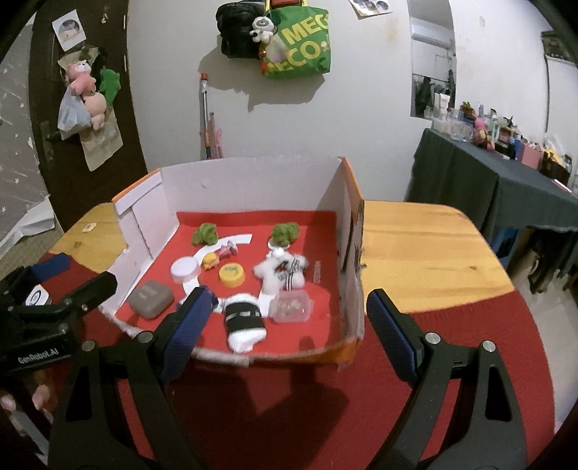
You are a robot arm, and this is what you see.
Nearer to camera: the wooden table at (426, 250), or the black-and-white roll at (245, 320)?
The black-and-white roll is closest.
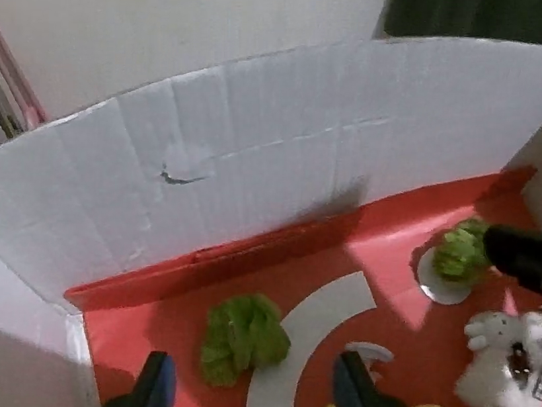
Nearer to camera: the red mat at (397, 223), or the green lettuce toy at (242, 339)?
The green lettuce toy is closest.
